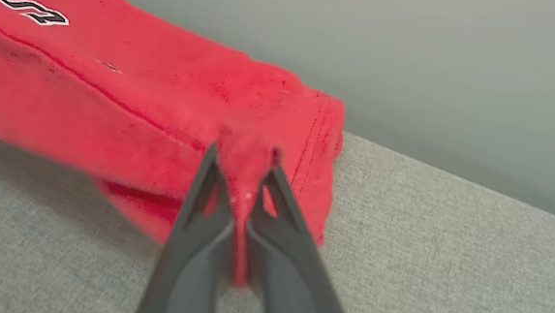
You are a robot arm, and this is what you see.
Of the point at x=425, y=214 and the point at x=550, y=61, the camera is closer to the point at x=425, y=214.
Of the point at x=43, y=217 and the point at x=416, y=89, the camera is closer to the point at x=43, y=217.
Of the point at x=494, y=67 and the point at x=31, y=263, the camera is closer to the point at x=31, y=263.
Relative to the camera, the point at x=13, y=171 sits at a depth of 23.6 centimetres.
